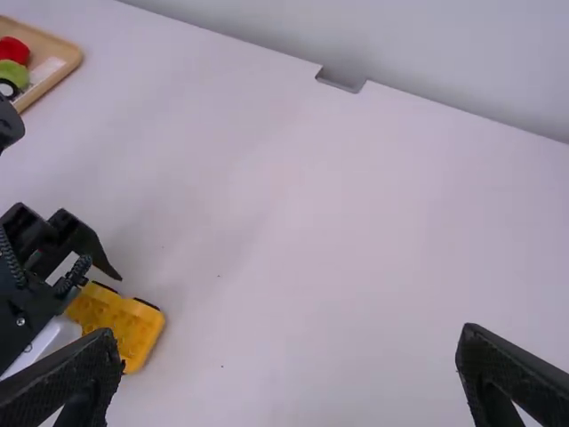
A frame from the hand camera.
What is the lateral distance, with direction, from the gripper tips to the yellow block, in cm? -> Left by 13.3cm
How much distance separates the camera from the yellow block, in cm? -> Around 30.5cm
